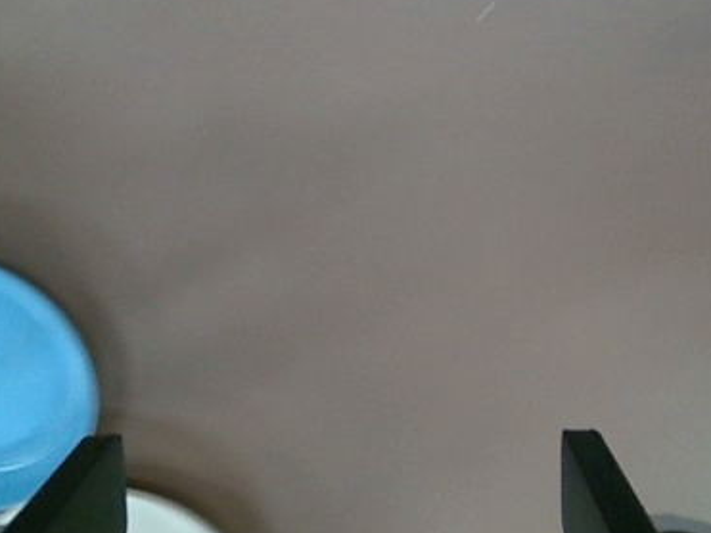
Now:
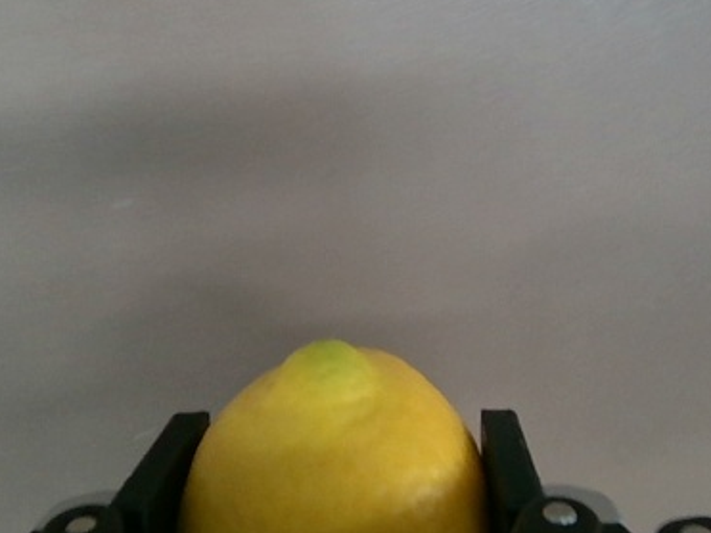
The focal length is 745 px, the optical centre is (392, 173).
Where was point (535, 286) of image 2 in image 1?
out of view
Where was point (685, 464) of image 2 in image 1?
out of view
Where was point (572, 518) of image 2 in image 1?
on the gripper
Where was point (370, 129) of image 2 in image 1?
out of view
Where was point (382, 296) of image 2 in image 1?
out of view
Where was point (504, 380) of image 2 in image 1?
out of view
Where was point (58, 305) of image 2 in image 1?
out of view
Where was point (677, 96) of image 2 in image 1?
out of view
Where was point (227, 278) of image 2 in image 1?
out of view
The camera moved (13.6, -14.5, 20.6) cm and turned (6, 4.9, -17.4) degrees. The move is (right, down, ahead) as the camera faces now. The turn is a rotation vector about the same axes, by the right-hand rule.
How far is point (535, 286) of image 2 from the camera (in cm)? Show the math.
In image 1: out of view, so can't triangulate
Estimated depth ≈ 24.5 cm
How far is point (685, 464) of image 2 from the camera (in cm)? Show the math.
In image 1: out of view, so can't triangulate
Estimated depth ≈ 25.9 cm
